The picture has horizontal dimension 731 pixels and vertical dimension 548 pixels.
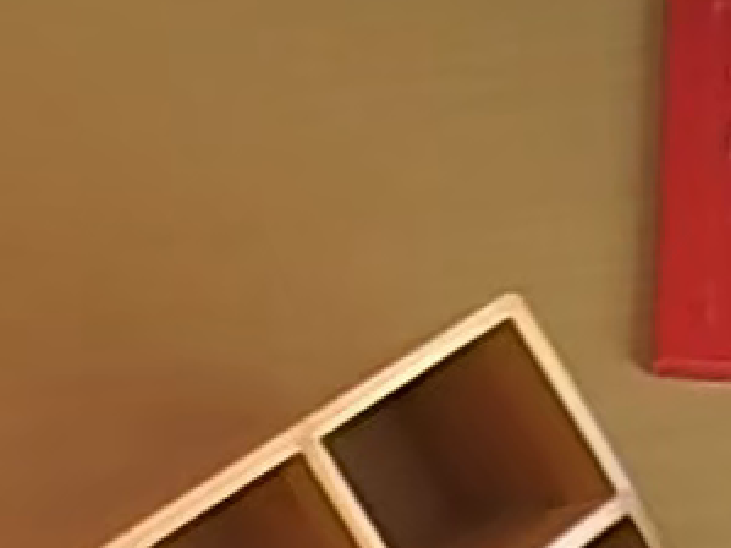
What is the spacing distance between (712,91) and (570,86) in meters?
0.052

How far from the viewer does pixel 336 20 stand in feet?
2.175

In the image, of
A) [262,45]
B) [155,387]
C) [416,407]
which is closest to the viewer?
[416,407]

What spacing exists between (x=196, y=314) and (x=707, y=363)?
0.588ft

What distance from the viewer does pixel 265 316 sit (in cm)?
61.2

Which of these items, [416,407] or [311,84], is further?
[311,84]

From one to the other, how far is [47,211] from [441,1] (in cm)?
16.1

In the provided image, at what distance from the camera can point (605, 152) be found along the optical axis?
23.71 inches

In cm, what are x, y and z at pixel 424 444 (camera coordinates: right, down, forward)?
(1.7, 4.8, 49.9)

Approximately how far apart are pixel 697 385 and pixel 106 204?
0.226 metres

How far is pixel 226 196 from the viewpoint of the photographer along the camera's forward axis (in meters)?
0.637

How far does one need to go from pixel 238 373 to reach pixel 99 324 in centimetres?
5.3

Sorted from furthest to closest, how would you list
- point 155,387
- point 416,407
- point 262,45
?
point 262,45 > point 155,387 > point 416,407

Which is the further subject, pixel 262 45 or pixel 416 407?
pixel 262 45

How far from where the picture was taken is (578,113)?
61.3 cm

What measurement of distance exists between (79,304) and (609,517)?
26.3 cm

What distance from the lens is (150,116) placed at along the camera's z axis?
65.8cm

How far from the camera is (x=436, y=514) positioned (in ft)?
1.620

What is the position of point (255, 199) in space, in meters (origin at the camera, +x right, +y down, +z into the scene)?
(-0.038, -0.027, 0.634)

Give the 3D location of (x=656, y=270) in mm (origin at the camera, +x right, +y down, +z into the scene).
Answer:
(95, -1, 567)

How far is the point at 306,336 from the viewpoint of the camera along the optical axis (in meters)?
0.606

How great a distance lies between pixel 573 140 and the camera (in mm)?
609
